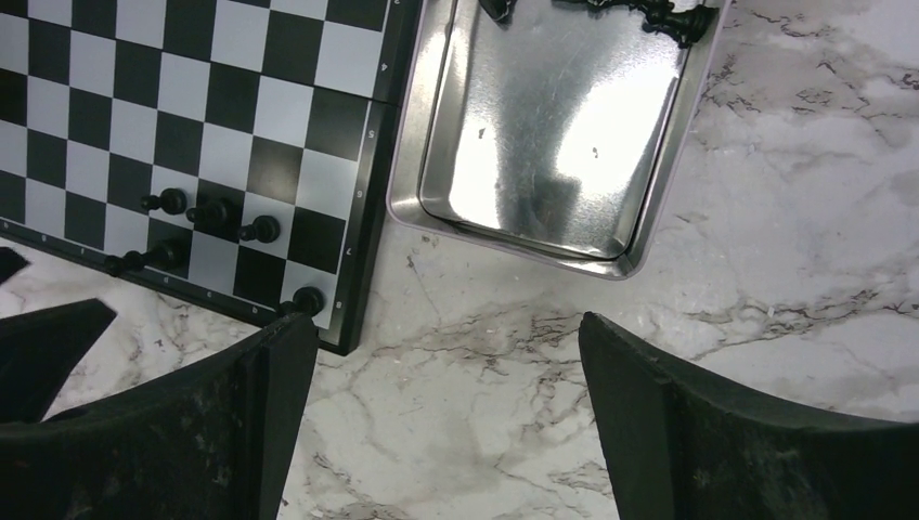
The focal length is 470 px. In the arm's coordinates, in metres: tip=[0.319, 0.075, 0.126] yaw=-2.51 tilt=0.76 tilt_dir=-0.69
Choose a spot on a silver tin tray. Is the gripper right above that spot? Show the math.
Silver tin tray: pixel (549, 105)
Where the gripper would land: (500, 270)
Offset right in the image ~ 0.026 m
Offset up in the image ~ 0.084 m
Image right, in the arm's axes = (cos(yaw), sin(yaw)) = (cos(-2.51), sin(-2.51)) = (-0.807, -0.590)
Image up, in the arm's axes = (-sin(yaw), cos(yaw)) = (0.590, -0.807)
Move = offset right * image right + offset up * image up = 0.026 * (-0.807, -0.590) + 0.084 * (0.590, -0.807) = (0.029, -0.083) m
Goal = tip + move = (0.319, 0.075) + (0.029, -0.083) = (0.348, -0.008) m
Distance to move = sqrt(0.029**2 + (-0.083)**2) = 0.088 m
Lined up (within 0.02 m)? 0.088 >= 0.02, so no
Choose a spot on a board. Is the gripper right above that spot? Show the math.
Board: pixel (215, 98)
Where the gripper would land: (500, 270)
Offset right in the image ~ -0.155 m
Offset up in the image ~ 0.095 m
Image right, in the arm's axes = (cos(yaw), sin(yaw)) = (cos(-2.51), sin(-2.51)) = (-0.807, -0.590)
Image up, in the arm's axes = (-sin(yaw), cos(yaw)) = (0.590, -0.807)
Move = offset right * image right + offset up * image up = -0.155 * (-0.807, -0.590) + 0.095 * (0.590, -0.807) = (0.181, 0.015) m
Goal = tip + move = (0.319, 0.075) + (0.181, 0.015) = (0.500, 0.090) m
Distance to move = sqrt(0.181**2 + 0.015**2) = 0.182 m
Lined up (within 0.02 m)? 0.182 >= 0.02, so no
